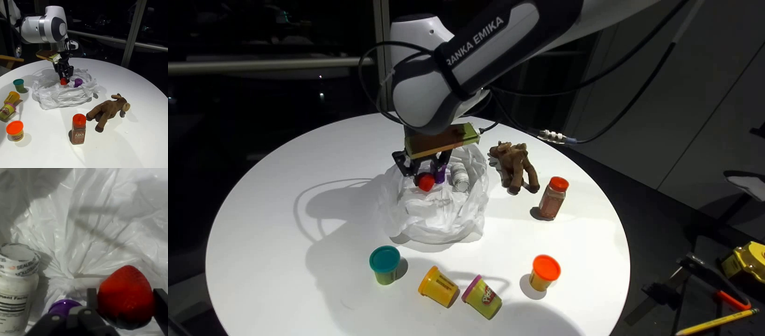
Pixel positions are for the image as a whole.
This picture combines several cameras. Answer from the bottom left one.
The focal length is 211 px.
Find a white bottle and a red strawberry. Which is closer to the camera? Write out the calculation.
White bottle: pixel (6, 303), depth ≈ 18.1 cm
Red strawberry: pixel (128, 289), depth ≈ 15.3 cm
Comparison: 15.3 < 18.1
Answer: red strawberry
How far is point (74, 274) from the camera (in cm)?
20.5
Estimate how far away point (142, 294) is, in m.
0.153
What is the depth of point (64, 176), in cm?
17.5
